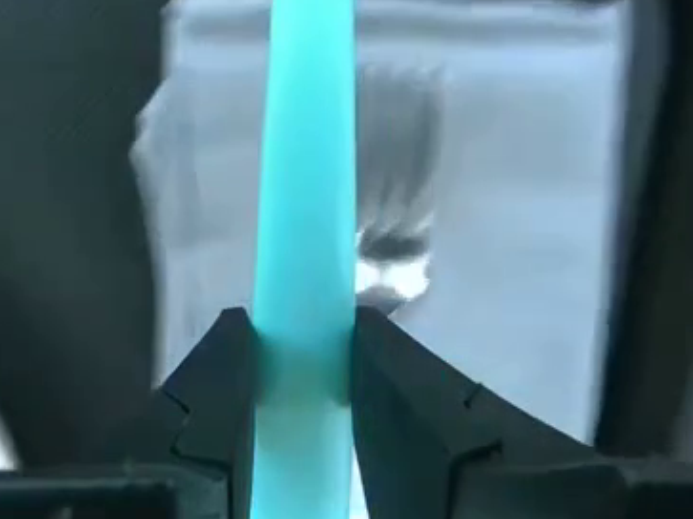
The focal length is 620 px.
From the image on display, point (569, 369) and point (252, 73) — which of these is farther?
point (569, 369)

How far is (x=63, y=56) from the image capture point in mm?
148

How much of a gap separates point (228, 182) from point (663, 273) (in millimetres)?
122

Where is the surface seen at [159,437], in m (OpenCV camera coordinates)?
(-0.019, 0.018, 0.062)

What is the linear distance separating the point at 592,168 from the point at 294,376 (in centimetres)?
11.2

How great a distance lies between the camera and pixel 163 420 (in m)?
0.07

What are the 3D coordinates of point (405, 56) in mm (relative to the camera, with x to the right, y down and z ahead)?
(14, -50, 156)

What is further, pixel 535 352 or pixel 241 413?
pixel 535 352

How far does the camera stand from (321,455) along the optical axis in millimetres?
99

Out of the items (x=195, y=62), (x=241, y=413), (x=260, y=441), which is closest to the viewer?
(x=241, y=413)

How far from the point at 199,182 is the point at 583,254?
4.11 inches

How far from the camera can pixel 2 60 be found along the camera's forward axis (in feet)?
0.48

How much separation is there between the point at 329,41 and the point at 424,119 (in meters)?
0.07

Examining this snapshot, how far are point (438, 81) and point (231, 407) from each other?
114 millimetres

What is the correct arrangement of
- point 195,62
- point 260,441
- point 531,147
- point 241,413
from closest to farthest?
point 241,413, point 260,441, point 195,62, point 531,147

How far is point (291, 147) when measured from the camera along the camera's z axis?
9.8 cm

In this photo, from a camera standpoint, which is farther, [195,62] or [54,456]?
[54,456]

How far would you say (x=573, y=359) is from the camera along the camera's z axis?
0.608ft

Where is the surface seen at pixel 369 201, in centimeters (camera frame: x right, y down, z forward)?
(0.5, -1.5, 16.3)

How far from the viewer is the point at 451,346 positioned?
0.18 m

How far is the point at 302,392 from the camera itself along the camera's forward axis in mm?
98

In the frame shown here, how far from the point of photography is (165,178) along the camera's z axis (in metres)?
0.15

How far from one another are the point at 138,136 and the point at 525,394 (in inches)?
5.08
